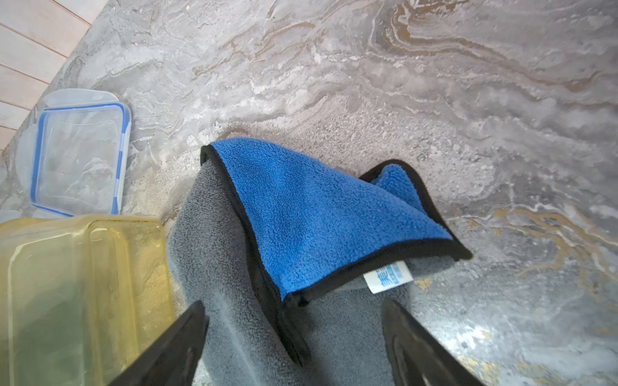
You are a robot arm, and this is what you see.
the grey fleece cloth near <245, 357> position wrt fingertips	left: 3cm, down: 7cm, forward: 2cm
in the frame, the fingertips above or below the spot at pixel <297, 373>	above
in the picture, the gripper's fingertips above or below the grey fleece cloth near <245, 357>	above
